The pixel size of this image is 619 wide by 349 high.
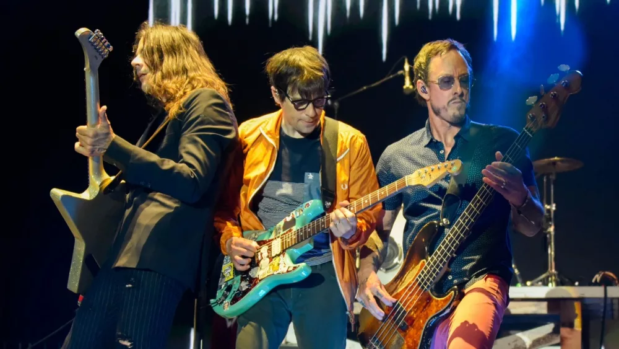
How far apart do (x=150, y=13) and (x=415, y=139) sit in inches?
238

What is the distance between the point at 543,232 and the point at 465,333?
7906 millimetres

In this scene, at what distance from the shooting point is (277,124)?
251 inches

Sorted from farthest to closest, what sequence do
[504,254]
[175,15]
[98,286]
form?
[175,15], [504,254], [98,286]

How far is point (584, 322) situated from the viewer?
28.2 feet

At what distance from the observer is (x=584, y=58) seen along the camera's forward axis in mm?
12453

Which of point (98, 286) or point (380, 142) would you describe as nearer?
point (98, 286)

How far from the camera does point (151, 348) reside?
4.86 meters

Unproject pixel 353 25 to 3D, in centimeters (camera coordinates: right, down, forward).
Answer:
(49, -167, 1330)

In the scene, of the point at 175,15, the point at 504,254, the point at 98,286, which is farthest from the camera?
the point at 175,15

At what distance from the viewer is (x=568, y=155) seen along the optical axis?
43.0 feet

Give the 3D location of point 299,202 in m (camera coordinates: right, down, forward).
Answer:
(-0.05, 0.14, 6.01)

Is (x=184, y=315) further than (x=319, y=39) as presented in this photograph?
No

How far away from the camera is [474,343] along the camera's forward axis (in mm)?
5402

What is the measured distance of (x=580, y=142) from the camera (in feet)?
42.7

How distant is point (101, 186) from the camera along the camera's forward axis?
5578 mm

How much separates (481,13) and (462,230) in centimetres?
728

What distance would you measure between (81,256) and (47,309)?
201 inches

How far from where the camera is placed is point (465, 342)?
17.7ft

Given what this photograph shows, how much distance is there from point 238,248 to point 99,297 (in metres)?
1.00

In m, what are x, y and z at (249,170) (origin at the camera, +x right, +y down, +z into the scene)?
(-0.32, -0.02, 6.18)

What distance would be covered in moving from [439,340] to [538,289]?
8.33ft
